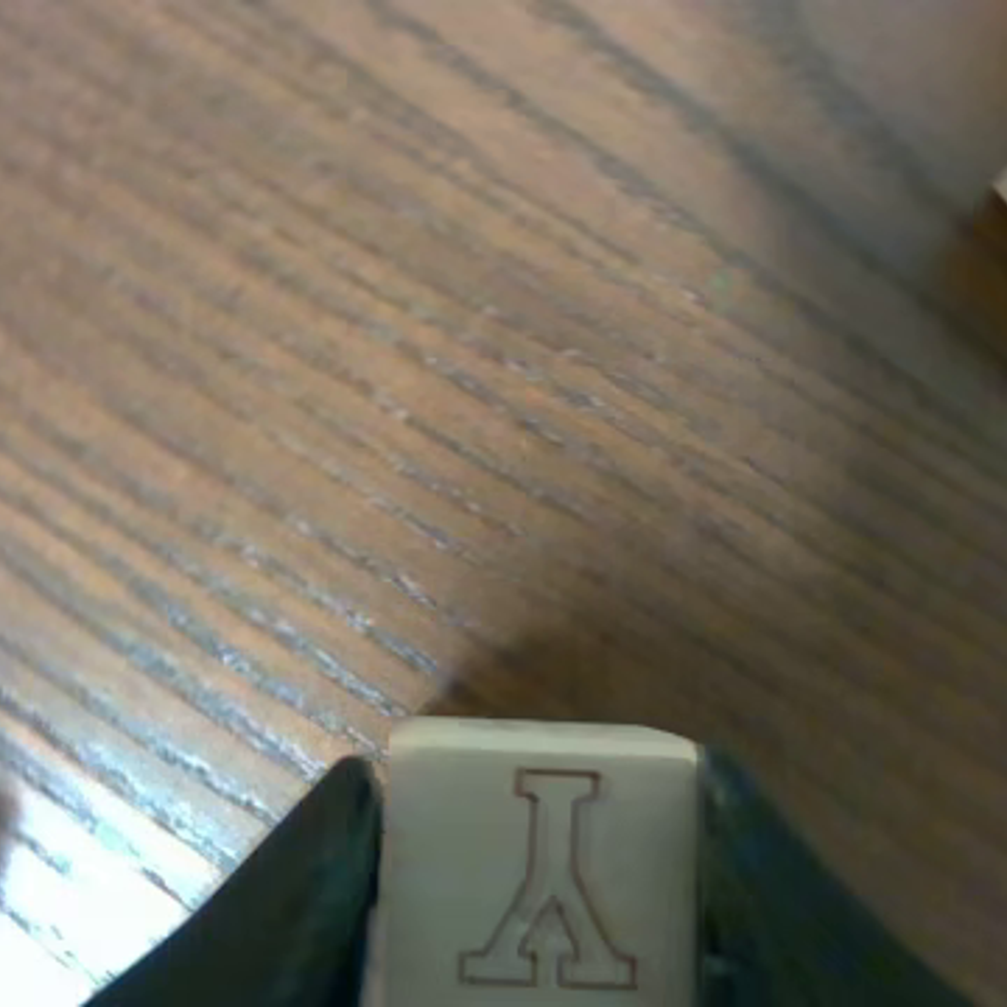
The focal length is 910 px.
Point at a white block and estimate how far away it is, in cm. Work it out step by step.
Pixel: (541, 812)
Opposite edges: (384, 862), (695, 862)
Size in the image = 695 - 384 = 311 px
Real size ≈ 2.8 cm
Depth = focal length · real size / size in the image = 910 · 2.8 / 311 = 8.2 cm
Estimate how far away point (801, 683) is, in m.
0.119
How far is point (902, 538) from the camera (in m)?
0.123
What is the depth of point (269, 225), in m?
0.126
